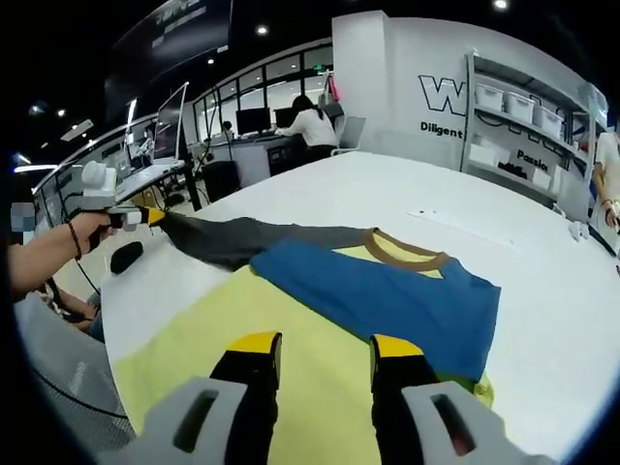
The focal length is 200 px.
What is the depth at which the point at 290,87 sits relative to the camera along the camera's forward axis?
3.107m

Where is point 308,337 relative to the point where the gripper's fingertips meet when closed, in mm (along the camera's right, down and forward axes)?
(-24, 39, 59)

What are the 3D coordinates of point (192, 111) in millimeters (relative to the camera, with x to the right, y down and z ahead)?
(-3695, -3745, 4124)

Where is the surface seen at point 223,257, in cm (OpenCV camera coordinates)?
(-14.8, 2.3, 28.7)

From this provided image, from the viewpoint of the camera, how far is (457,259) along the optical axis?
265 mm

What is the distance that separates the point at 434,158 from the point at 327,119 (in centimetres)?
141.0

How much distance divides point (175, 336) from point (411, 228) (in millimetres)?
403

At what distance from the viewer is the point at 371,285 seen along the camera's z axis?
23.8cm

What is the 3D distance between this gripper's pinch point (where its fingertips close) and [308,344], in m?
0.072

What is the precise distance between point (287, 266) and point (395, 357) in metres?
0.203

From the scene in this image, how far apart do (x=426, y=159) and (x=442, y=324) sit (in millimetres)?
996

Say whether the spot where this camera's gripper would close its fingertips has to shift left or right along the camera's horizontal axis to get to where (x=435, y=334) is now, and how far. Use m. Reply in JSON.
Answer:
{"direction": "right", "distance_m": 0.106}

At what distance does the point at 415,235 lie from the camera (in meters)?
0.331

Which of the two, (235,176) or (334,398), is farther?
(235,176)

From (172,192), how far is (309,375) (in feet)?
13.587

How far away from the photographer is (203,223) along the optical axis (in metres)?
0.368

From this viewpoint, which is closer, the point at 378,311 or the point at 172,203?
the point at 378,311

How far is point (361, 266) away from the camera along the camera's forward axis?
26.6 cm

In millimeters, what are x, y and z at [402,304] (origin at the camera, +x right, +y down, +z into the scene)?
(91, 70, 210)

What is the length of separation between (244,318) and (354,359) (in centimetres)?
12.4

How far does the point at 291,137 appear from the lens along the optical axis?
1974 millimetres

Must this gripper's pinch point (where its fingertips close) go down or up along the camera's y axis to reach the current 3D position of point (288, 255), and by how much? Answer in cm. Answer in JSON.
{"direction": "up", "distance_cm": 3.7}

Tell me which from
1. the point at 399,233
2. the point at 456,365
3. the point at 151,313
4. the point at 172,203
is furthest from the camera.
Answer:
the point at 172,203

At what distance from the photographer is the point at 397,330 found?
18.4 cm

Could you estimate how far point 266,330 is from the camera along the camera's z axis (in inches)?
7.59

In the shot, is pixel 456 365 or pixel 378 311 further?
pixel 378 311

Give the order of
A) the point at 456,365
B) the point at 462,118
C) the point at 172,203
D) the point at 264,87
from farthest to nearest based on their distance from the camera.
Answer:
the point at 264,87 → the point at 172,203 → the point at 462,118 → the point at 456,365
